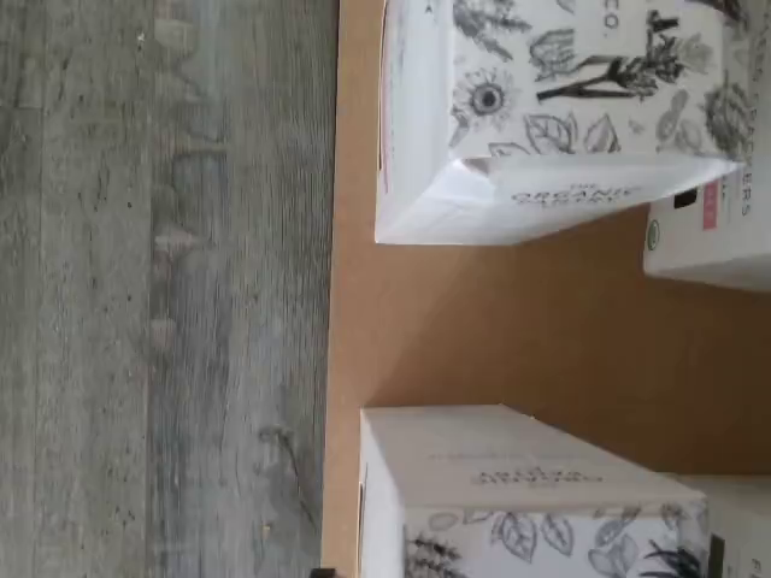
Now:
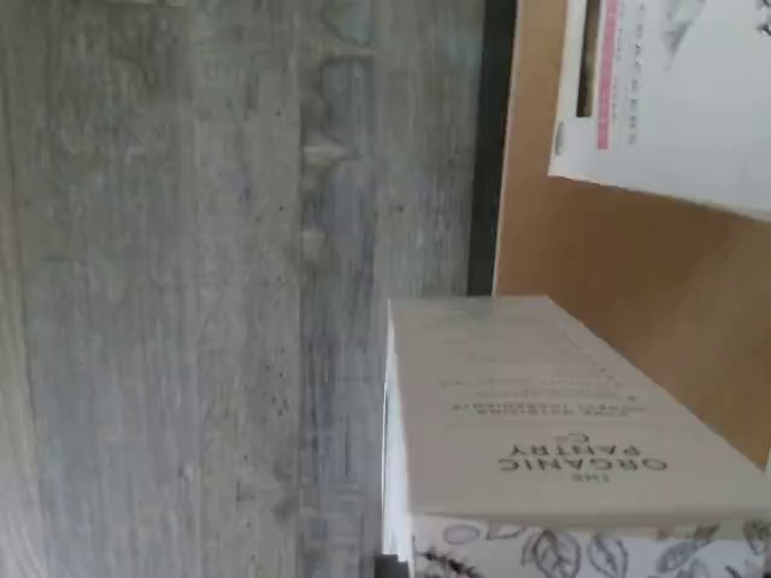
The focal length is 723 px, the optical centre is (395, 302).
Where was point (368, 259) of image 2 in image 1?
[222, 350]
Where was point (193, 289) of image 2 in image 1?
[33, 384]
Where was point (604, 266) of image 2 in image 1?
[442, 334]
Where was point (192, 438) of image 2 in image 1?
[25, 554]
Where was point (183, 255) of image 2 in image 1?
[24, 348]
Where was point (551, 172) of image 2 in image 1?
[379, 240]
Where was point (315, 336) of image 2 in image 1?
[164, 434]
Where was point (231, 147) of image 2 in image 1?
[80, 237]
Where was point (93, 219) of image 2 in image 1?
out of view
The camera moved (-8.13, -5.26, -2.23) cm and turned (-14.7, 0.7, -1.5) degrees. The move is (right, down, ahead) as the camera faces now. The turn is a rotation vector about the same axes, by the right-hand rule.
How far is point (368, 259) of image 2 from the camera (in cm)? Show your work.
In image 1: (222, 350)
Lens distortion: small
Corrected for the turn = (222, 350) rotated by (14.7, -0.7, 1.5) degrees = (211, 158)
Disparity in x = 211 - 368 = -157 px
Pixels from centre = 211 - 395 = -184 px
Depth = (focal length · move right - pixels from centre · move ahead) / disparity = (723 · (-8.13) - (-184) · (-2.23)) / (-157) = (-5877.99 - 410.32) / (-157) = -6288.31 / (-157) = 40.1 cm
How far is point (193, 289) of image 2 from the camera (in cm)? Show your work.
In image 1: (33, 384)
Lens distortion: small
Corrected for the turn = (33, 384) rotated by (14.7, -0.7, 1.5) degrees = (20, 188)
Disparity in x = 20 - 193 = -173 px
Pixels from centre = 20 - 395 = -375 px
Depth = (focal length · move right - pixels from centre · move ahead) / disparity = (723 · (-8.13) - (-375) · (-2.23)) / (-173) = (-5877.99 - 836.25) / (-173) = -6714.24 / (-173) = 38.8 cm
